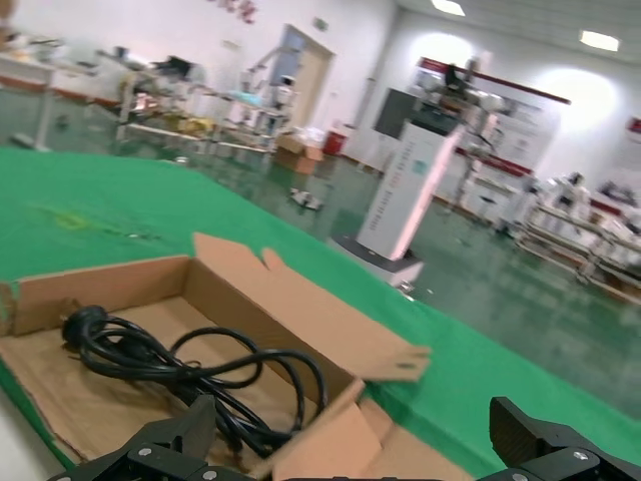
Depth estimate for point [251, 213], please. 82.7 centimeters
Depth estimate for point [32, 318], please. 32.4 centimeters
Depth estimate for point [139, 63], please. 396.1 centimeters
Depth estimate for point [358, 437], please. 32.3 centimeters
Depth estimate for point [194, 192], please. 81.8 centimeters
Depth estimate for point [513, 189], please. 615.8 centimeters
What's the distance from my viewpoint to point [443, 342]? 60.6 centimeters
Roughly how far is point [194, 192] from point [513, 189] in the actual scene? 630.5 centimeters
